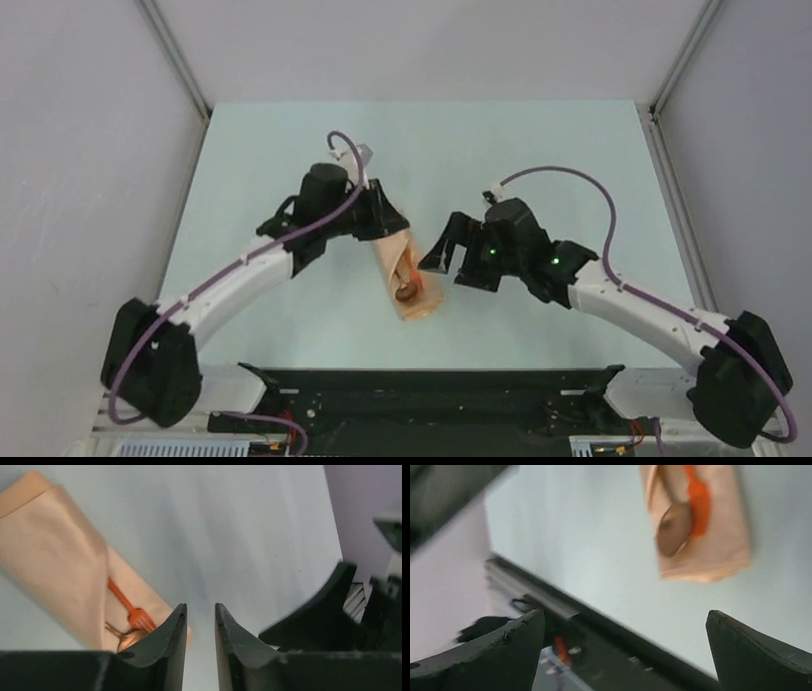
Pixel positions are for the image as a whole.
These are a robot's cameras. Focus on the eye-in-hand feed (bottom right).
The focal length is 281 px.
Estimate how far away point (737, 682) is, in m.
0.11
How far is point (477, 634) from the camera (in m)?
0.42
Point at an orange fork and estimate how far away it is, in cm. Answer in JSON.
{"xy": [696, 489], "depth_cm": 24.3}
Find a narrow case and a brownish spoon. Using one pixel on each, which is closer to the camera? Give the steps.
Narrow case: at (721, 504), depth ≈ 23.3 cm
Brownish spoon: at (672, 529), depth ≈ 26.5 cm
Comparison: 23.3 < 26.5
Closer: narrow case
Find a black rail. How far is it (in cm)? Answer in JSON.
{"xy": [631, 647], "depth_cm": 39.2}
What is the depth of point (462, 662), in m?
0.08
